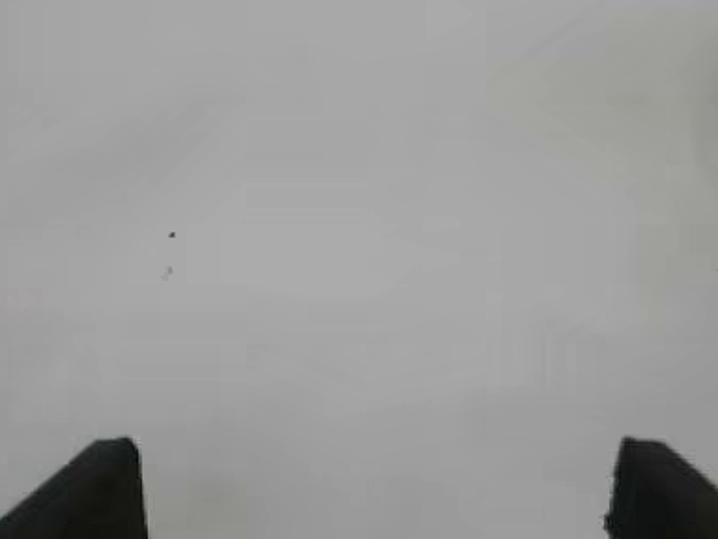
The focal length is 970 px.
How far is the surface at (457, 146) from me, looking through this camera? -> The depth is 46.6 centimetres.
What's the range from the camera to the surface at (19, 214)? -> Maybe 44.5 centimetres.
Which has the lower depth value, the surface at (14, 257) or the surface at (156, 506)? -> The surface at (156, 506) is in front.
